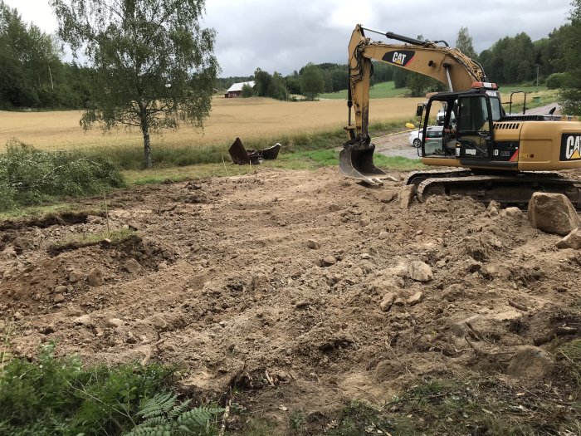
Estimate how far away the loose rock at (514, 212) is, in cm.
755.5
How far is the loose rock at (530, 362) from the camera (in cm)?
356.4
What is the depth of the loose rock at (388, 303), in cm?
510.9
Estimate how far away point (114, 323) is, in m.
5.18
